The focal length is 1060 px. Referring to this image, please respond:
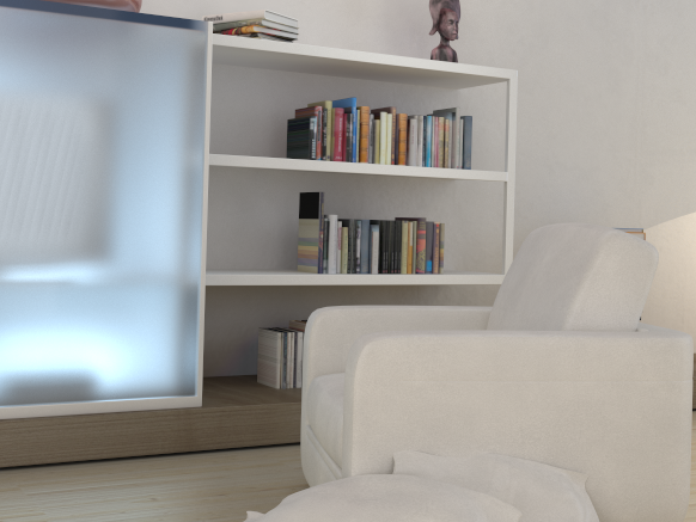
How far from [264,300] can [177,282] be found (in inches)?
37.9

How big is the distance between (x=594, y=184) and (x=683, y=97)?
0.82 m

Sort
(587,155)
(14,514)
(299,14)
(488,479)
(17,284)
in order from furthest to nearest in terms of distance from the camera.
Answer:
(587,155) > (299,14) > (17,284) > (14,514) > (488,479)

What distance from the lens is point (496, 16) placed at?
5.28 m

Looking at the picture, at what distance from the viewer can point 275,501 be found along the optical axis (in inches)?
127

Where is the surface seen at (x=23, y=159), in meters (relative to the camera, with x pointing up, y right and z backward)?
(0.34, -1.08, -3.49)

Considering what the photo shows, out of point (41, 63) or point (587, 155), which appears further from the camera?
point (587, 155)

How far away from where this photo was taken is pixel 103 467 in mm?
3570

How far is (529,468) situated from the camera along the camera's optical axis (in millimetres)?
2590

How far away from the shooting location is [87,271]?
11.9 ft

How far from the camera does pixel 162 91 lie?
146 inches

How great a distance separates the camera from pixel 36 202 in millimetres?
3517

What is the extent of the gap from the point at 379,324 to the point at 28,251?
120cm

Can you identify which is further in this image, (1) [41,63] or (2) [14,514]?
(1) [41,63]

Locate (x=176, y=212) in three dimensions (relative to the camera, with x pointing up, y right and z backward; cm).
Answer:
(18, -61, -376)

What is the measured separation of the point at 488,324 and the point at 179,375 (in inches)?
45.3

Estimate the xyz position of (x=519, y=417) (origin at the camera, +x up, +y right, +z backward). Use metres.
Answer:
(-0.38, 0.42, -2.62)

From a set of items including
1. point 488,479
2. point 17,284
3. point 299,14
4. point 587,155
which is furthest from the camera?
point 587,155

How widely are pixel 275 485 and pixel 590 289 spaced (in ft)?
4.06

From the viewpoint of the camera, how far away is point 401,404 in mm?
2566

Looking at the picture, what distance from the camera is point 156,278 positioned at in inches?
147

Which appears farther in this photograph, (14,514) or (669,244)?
(669,244)

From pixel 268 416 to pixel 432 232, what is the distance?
3.94 feet
